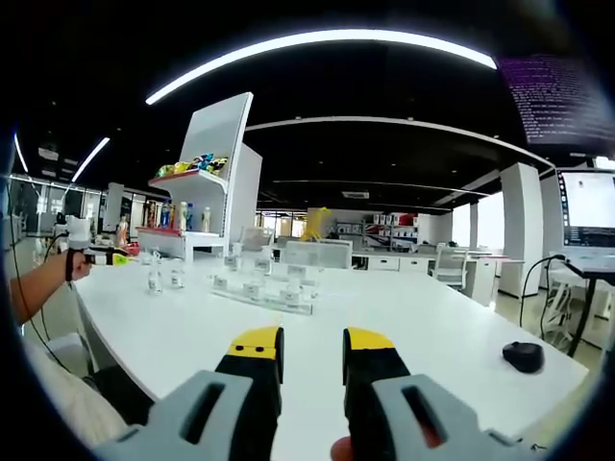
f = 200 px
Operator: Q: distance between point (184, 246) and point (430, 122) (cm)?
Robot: About 335.6 cm
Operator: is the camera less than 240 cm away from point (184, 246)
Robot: Yes
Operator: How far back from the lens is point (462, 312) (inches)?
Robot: About 17.2 in
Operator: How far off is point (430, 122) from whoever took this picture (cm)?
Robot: About 238.3 cm
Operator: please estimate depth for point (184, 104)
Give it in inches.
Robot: About 92.3 in
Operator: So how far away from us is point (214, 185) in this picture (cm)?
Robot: About 122.8 cm
